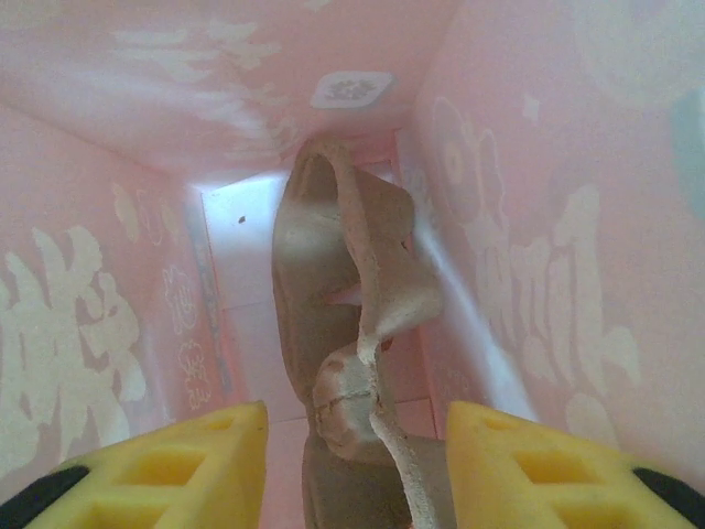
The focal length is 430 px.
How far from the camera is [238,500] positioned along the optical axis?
0.237 ft

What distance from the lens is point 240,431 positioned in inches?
2.97

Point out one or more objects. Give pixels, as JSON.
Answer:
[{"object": "upended pulp carrier", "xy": [331, 276]}]

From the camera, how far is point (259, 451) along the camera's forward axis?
0.280 ft

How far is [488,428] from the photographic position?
0.077 metres

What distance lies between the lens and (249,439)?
3.06 inches

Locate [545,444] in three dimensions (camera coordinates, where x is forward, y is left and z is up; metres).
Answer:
(0.071, -0.031, -0.031)

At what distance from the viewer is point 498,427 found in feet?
0.260

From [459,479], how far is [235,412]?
1.80 inches

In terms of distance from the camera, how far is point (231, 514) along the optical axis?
2.69 inches

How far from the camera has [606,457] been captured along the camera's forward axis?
0.067m

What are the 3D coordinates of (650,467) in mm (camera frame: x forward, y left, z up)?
(65, -45, -32)

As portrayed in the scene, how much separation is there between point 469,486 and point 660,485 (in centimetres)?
2.9

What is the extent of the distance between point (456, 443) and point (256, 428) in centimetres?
4.0
